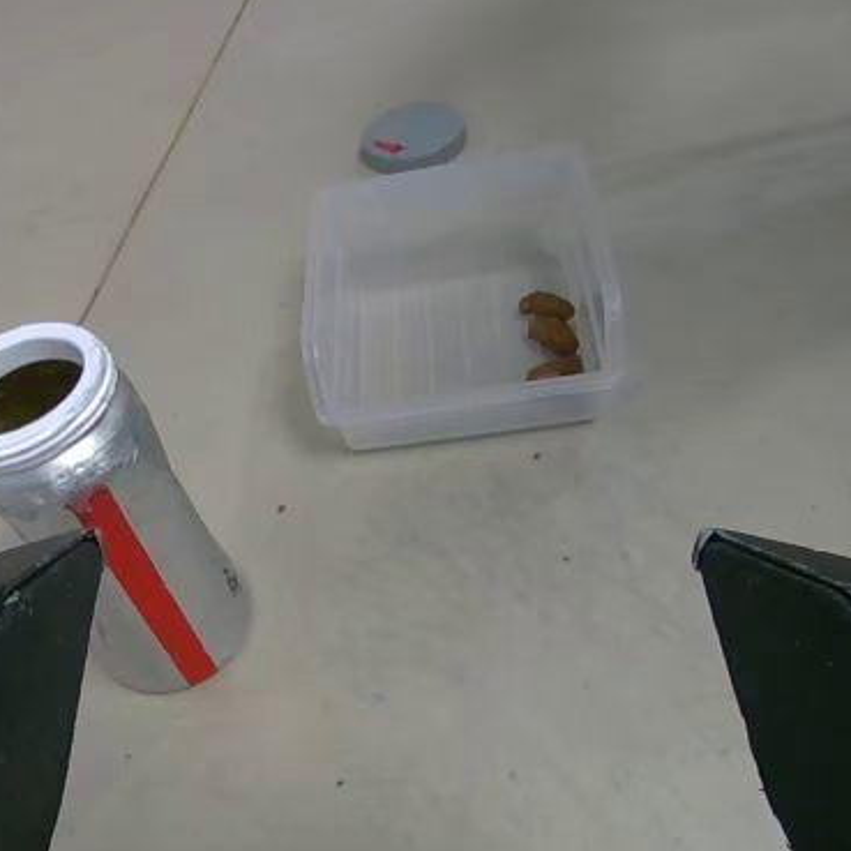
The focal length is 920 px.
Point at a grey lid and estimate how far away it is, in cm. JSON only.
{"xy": [411, 137], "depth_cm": 42.4}
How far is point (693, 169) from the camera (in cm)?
37.9
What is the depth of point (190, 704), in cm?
28.2
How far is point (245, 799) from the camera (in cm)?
26.0
